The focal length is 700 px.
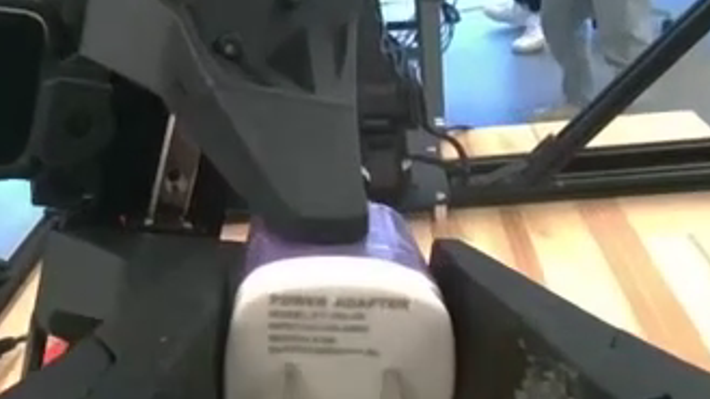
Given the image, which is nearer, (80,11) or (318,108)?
(318,108)

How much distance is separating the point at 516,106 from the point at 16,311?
271.0 centimetres

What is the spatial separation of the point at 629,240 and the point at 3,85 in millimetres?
607

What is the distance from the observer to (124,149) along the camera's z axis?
0.572ft

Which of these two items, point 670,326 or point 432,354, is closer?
point 432,354

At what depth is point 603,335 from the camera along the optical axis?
0.077 metres

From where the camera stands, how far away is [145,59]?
0.137 metres

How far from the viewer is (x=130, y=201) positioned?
6.98 inches

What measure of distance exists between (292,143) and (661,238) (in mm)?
610

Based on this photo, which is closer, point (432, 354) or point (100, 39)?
point (432, 354)

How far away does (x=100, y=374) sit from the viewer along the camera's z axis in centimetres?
6.4

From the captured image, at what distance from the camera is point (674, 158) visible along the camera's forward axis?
75.5cm

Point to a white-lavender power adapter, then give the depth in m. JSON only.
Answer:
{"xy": [337, 361], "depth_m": 0.091}

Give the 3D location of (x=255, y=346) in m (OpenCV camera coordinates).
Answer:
(-0.013, 0.018, 0.089)

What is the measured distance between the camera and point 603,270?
2.068ft

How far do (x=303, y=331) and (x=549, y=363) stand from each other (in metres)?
0.030

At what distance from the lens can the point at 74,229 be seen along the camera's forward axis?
17.1 cm

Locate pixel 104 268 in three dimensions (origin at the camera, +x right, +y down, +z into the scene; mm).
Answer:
(-59, 16, 159)
